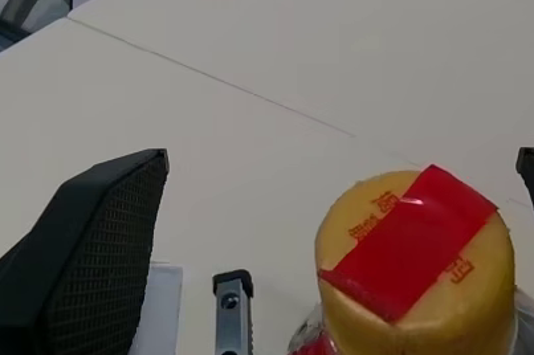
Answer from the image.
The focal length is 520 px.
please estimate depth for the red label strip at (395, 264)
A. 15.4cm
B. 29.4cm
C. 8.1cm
C
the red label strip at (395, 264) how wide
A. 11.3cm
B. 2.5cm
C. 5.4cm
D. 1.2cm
D
